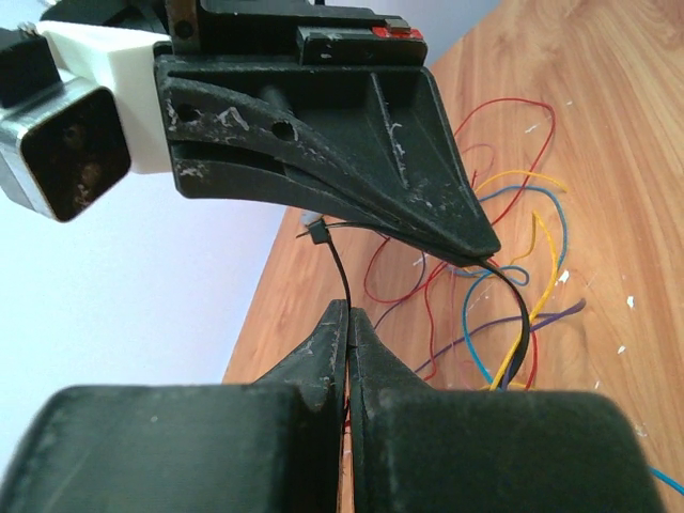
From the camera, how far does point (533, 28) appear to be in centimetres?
43.5

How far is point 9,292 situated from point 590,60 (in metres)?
0.693

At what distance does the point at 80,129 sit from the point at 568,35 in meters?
0.408

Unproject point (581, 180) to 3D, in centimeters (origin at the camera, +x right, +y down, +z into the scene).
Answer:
(15.7, -5.4, 27.9)

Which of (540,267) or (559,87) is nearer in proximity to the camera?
(540,267)

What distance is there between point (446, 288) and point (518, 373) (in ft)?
0.339

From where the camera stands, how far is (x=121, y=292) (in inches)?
24.23

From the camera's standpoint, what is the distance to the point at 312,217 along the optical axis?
2.160 feet

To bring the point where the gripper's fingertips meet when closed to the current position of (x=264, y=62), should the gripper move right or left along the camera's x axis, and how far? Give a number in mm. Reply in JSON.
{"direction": "left", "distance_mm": 29}

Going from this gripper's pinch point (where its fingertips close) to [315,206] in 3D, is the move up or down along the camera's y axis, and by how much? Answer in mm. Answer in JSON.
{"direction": "up", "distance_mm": 39}

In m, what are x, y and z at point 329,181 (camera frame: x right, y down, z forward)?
(-0.007, -0.028, 0.147)

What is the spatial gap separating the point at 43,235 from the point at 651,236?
0.691 m

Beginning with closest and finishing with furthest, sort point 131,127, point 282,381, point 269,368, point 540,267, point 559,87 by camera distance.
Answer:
point 282,381, point 131,127, point 540,267, point 559,87, point 269,368

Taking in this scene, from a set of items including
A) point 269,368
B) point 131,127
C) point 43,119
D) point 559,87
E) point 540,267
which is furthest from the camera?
point 269,368

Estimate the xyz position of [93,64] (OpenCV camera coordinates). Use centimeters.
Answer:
(-9.0, -6.9, 14.6)

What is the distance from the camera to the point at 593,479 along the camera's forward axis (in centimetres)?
3.0

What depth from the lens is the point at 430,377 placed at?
297 millimetres

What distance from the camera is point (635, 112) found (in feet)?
0.890

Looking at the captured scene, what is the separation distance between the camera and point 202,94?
0.440 ft

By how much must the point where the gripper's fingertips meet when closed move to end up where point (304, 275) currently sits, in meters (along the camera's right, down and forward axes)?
(-0.062, 0.002, 0.444)

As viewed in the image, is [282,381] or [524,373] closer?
[282,381]

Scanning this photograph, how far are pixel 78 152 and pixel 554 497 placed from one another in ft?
0.567

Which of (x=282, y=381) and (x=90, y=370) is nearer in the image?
(x=282, y=381)

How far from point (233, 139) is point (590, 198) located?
22.9 centimetres

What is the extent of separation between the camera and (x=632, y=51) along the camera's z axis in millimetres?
301

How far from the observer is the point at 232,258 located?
2.471ft

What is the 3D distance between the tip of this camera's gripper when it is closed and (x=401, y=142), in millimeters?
65
